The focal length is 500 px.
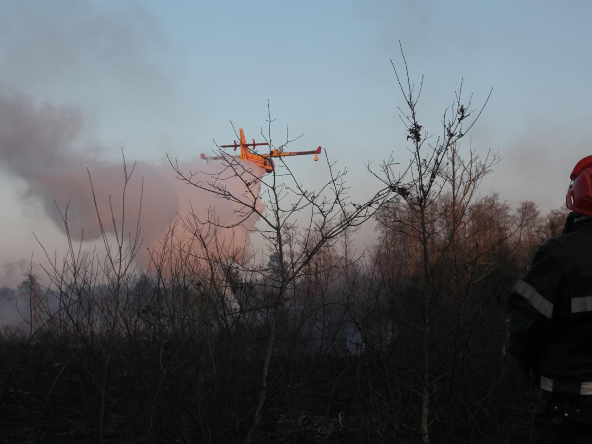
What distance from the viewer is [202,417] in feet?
15.1

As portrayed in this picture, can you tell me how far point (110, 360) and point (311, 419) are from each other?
278cm

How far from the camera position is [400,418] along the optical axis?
5165 millimetres

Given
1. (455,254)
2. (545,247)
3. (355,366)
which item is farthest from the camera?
(355,366)

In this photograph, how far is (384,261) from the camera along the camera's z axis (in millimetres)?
7276

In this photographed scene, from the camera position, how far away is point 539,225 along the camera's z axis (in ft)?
154

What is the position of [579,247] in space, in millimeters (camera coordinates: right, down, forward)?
(1457, 131, 2574)

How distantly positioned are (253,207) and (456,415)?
3.40 m

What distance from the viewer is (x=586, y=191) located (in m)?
2.80

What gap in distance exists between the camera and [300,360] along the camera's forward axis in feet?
20.0

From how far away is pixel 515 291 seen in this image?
269 cm

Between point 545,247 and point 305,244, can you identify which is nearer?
point 545,247

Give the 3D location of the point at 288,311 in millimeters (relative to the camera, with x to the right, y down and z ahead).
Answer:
(-87, 969, 5441)

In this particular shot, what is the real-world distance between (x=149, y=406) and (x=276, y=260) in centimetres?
211

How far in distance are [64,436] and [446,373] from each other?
466 cm

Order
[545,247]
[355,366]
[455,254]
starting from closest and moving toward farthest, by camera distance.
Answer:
1. [545,247]
2. [455,254]
3. [355,366]

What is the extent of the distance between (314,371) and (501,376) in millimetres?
2508

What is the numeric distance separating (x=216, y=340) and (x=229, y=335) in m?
0.17

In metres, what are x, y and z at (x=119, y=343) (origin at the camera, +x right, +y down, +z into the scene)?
(-2.10, 1.45, 5.94)

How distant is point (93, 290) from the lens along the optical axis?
20.5 ft

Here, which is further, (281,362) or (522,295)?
(281,362)

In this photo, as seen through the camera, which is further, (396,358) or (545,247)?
(396,358)

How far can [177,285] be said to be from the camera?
21.5 feet
